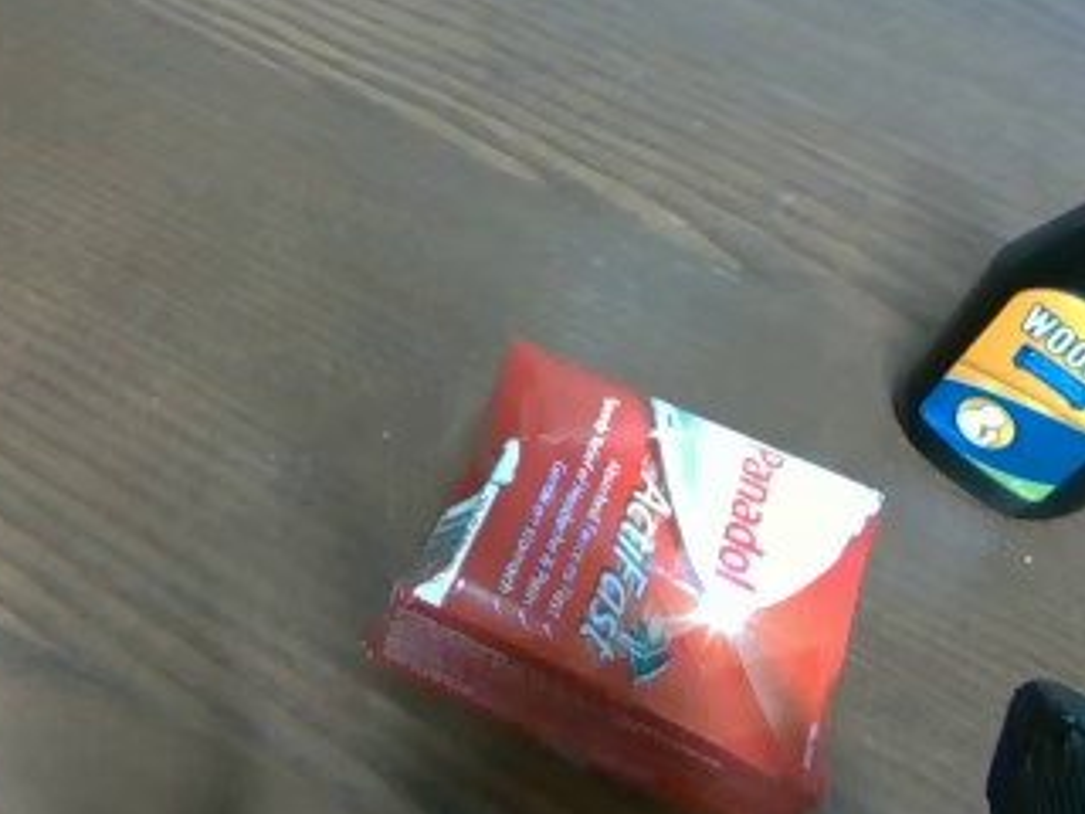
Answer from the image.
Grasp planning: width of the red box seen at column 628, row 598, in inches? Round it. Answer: 3
